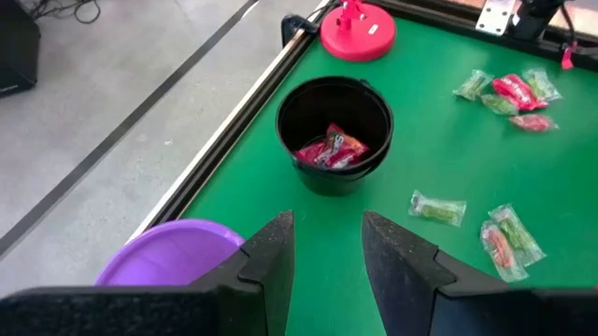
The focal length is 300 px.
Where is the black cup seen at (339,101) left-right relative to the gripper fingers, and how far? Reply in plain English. Measured sideways from the fingers, the position of the black cup seen at (339,101) is 1.7 inches right.
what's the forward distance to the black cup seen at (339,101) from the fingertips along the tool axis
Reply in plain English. The along-axis distance from the fingertips to the black cup seen at (339,101) works out to 13.7 inches.
